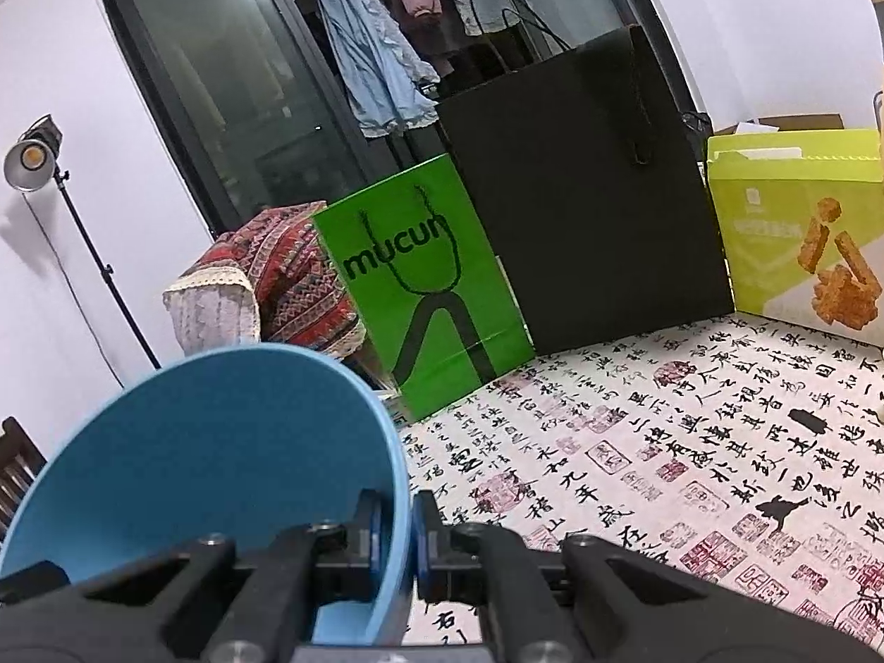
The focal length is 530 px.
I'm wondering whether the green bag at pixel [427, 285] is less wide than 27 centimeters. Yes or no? Yes
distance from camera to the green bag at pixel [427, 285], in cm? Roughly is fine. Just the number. 60
